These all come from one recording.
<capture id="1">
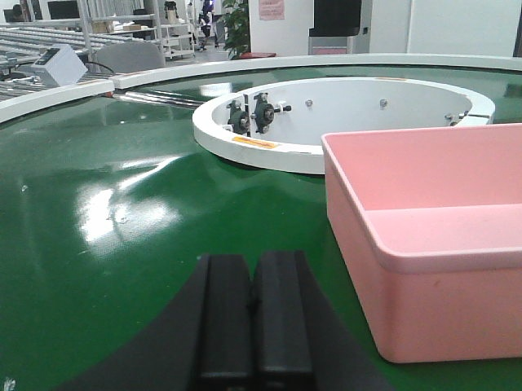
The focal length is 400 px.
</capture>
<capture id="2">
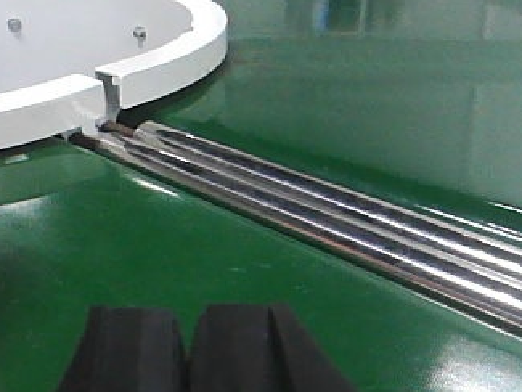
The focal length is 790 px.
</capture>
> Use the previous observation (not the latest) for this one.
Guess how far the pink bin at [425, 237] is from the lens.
Looks like 42.4 centimeters.
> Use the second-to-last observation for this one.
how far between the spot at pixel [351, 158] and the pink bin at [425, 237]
Best guess: 11.3 centimeters.
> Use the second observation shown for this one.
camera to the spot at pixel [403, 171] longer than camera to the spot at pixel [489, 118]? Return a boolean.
False
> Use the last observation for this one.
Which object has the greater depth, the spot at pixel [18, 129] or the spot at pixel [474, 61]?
It would be the spot at pixel [474, 61].
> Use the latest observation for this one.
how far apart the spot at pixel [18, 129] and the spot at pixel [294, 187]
About 21.9 centimeters apart.
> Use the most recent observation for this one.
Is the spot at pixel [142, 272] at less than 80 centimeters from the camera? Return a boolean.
True
